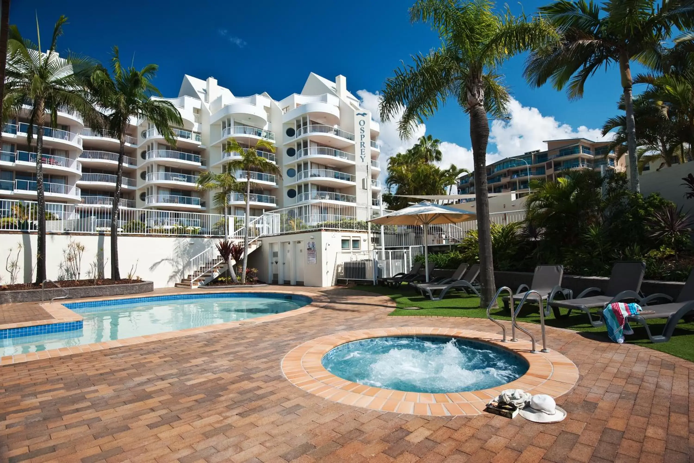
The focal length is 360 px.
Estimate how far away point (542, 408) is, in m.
2.982
